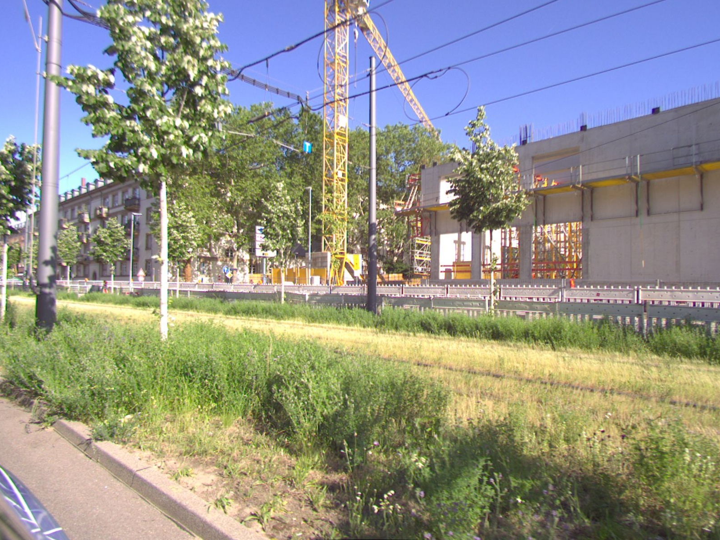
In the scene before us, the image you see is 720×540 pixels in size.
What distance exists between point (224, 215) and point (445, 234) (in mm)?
35528

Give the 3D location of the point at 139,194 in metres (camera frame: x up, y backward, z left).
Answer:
(9.46, -58.39, 28.30)

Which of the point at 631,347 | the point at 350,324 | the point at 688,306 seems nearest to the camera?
the point at 631,347

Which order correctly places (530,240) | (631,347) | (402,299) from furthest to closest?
(530,240) → (402,299) → (631,347)

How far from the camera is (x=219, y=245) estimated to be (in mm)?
60049

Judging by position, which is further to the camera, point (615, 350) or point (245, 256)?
point (245, 256)

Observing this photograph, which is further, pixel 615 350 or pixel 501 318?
pixel 501 318

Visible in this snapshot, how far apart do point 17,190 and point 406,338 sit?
11.5 meters

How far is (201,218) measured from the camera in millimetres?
47100

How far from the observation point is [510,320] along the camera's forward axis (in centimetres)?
1164

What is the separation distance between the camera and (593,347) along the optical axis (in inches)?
391

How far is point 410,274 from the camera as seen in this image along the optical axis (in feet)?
184

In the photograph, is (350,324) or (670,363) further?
(350,324)

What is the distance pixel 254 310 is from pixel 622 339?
13360mm

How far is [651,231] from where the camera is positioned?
81.8 ft

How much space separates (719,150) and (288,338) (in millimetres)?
24458

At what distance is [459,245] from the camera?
41.0m

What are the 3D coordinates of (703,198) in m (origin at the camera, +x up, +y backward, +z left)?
(3.65, -23.17, -18.11)

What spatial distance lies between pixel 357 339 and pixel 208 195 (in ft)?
149

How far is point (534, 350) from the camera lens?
32.4 feet

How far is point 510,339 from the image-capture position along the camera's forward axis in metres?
11.2

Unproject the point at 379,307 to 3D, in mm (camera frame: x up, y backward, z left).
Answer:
(-1405, -17366, -763)

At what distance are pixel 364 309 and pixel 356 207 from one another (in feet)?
131
